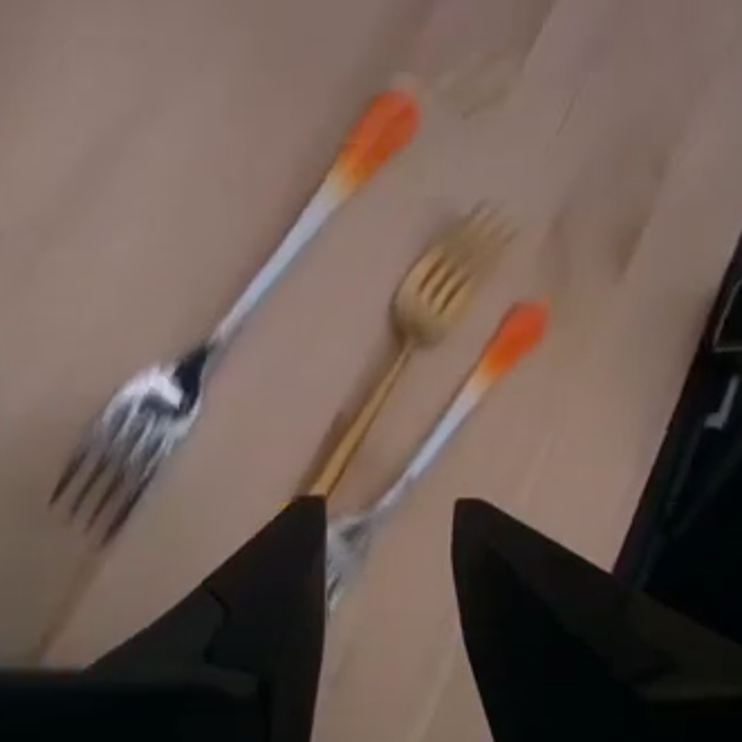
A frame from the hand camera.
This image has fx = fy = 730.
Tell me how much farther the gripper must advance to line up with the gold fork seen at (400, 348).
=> Around 17.6 centimetres.
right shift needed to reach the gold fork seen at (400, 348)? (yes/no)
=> Yes.
